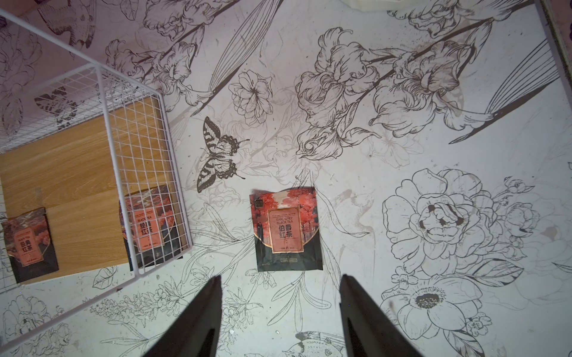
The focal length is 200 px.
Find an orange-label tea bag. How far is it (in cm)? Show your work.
Location: (147, 234)
Edges: (140, 210), (150, 248)
Apparent size = √((150 − 140)² + (248 − 210)²) = 39 px
Real size ≈ 4.7 cm
Distance from the camera = focal length × real size / apparent size = 200 × 4.7 / 39 = 24.1 cm
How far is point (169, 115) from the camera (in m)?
0.270
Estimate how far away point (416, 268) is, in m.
0.217
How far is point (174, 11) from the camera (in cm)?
26.7
